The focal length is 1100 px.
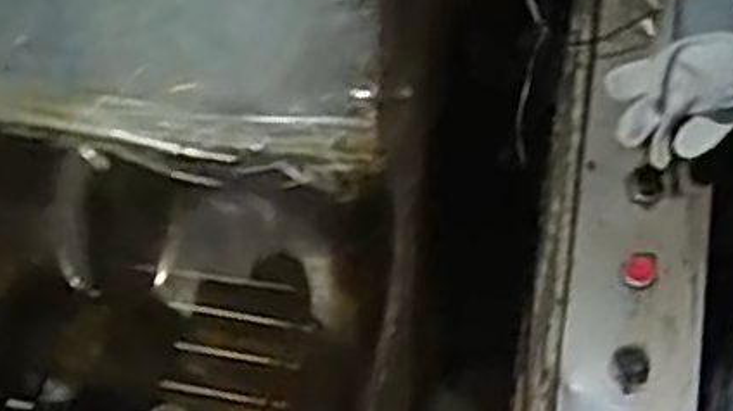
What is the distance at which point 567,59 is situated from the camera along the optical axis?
127.4 centimetres

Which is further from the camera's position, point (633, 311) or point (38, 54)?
point (633, 311)

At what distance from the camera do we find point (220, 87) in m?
0.703

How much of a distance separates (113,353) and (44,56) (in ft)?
1.261

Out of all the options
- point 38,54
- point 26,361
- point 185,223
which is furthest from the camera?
point 26,361

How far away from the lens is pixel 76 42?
2.287 ft

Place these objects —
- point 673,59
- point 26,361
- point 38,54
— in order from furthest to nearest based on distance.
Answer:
point 26,361 > point 673,59 > point 38,54

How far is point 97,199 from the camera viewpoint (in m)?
0.773

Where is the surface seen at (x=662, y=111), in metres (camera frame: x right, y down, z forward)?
(0.257, -0.082, 0.955)

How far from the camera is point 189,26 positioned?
2.225ft

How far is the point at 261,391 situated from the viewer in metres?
1.120

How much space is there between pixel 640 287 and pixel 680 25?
26.1 centimetres

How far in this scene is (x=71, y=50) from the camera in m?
0.701

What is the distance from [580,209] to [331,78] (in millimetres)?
461

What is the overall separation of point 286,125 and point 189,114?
64mm

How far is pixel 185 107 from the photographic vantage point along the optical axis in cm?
71.2

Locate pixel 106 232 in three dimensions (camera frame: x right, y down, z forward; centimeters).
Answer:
(-19.2, 2.0, 80.5)

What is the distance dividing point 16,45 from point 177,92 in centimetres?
10.7

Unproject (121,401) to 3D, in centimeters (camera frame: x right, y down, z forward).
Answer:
(-23.1, 18.5, 103.4)

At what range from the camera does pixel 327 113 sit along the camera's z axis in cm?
70.2

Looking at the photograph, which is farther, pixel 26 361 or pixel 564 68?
pixel 564 68

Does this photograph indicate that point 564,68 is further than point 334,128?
Yes

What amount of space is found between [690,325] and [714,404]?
4.13 inches
